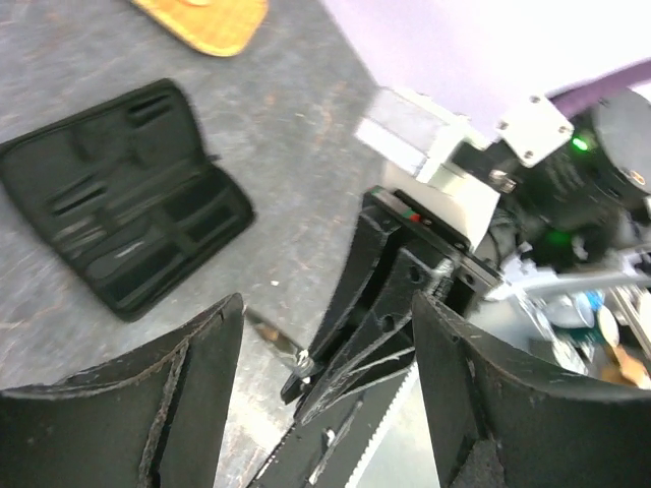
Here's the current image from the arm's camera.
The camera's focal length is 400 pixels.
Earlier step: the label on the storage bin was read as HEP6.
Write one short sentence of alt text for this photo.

A close view of a robot gripper and black mechanical parts above a mottled grey surface.

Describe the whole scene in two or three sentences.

Two dark gripper fingers reach in from the bottom edge over a mottled grey surface, with another black mechanical device and its wiring to the right. An item with empty compartments lies open on the left, and part of a yellow-orange object shows at the top. The right side has a pale background and a blurry jumble of small items.

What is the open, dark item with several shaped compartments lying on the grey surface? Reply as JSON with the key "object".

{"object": "open black case"}

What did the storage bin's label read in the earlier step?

HEP6

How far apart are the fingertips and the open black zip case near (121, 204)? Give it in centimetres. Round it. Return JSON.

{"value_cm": 38}

